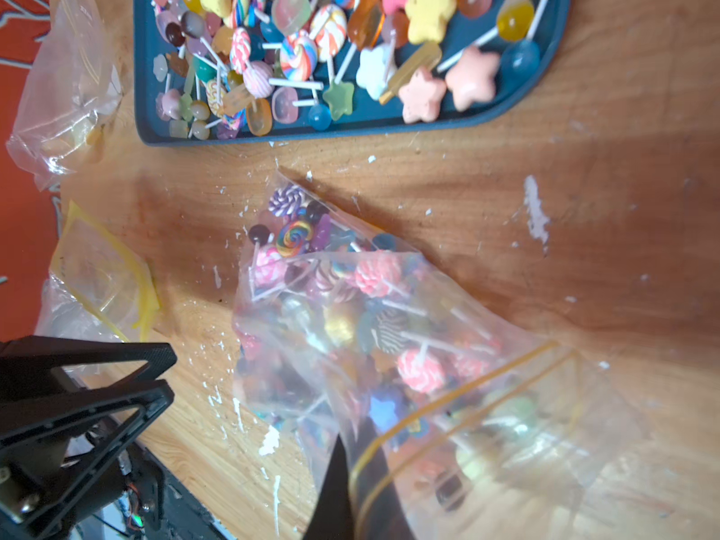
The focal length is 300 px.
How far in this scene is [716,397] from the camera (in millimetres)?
111

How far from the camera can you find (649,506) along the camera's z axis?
0.405ft

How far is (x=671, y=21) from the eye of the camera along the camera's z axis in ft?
0.356

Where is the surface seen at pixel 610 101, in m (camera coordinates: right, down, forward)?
(0.100, -0.063, 0.120)

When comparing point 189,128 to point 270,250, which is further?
point 189,128

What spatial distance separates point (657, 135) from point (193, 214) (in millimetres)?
329

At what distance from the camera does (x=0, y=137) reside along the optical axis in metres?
0.497

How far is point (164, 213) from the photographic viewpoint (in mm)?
325

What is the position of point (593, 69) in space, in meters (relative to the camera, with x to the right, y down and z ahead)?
(0.095, -0.076, 0.122)

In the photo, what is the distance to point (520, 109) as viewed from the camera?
0.450ft

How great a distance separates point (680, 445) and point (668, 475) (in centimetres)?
1.3

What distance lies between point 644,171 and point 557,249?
0.039m

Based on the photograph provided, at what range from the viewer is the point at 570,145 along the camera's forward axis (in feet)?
0.420

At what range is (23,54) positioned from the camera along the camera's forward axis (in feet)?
1.663

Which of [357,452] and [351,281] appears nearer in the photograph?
[357,452]

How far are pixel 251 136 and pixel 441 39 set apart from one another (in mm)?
153

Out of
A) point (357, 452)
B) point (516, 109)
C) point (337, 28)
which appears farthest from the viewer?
point (337, 28)

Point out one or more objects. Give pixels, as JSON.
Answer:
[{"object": "yellow zip strips", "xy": [448, 396]}]
